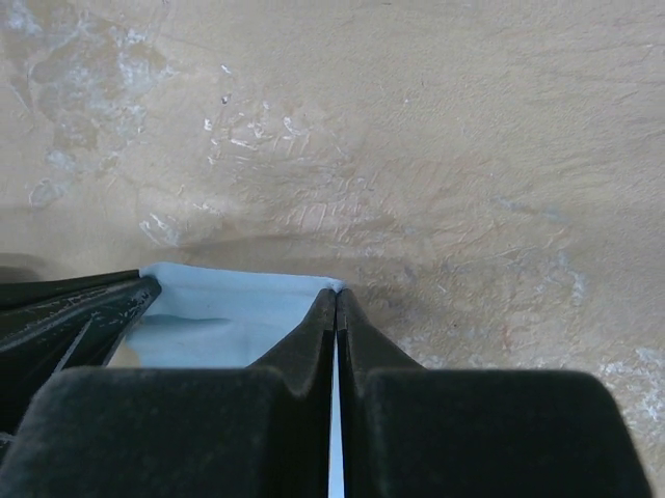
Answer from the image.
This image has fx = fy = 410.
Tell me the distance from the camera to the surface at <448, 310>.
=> Somewhere near 0.172 metres.
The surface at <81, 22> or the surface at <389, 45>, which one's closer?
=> I'd say the surface at <389, 45>.
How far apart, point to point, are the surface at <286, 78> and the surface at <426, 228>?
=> roughly 0.088 metres
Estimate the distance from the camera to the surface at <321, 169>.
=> Estimated at 0.177 metres.
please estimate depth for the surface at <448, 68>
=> Looks like 0.157 metres.
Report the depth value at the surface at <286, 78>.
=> 0.175 metres.
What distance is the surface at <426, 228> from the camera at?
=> About 0.169 metres from the camera.
